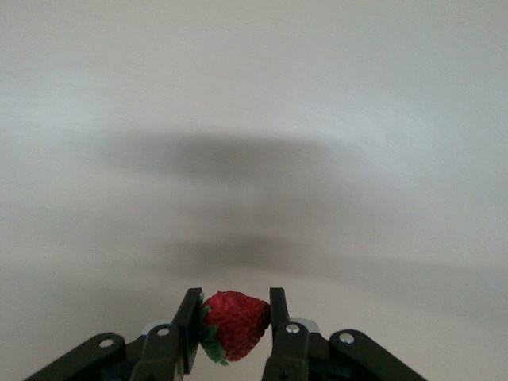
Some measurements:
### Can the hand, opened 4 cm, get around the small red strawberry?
yep

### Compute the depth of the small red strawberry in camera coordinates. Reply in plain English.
The distance between the lens and the small red strawberry is 13.2 cm.

